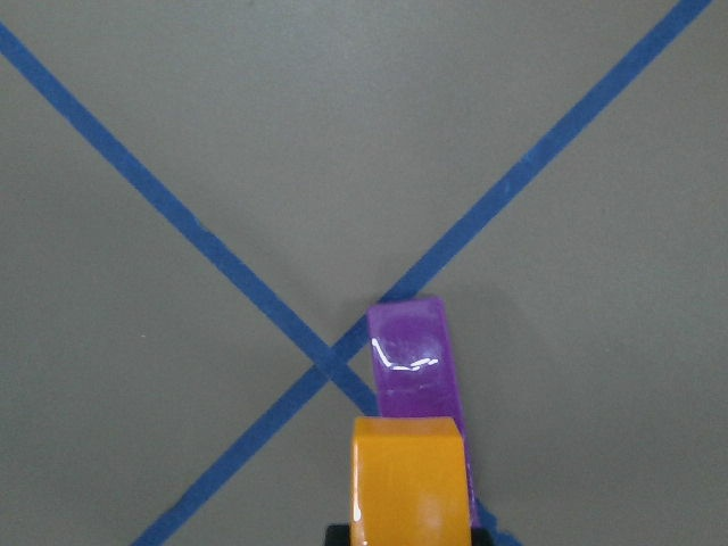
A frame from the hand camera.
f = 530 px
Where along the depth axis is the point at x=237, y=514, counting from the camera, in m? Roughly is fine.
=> 0.24
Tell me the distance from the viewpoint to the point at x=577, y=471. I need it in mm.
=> 229
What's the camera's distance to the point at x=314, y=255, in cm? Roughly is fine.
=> 24
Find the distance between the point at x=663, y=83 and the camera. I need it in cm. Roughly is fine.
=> 23
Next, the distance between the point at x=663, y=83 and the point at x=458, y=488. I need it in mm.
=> 191
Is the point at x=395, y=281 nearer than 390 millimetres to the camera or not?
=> Yes.
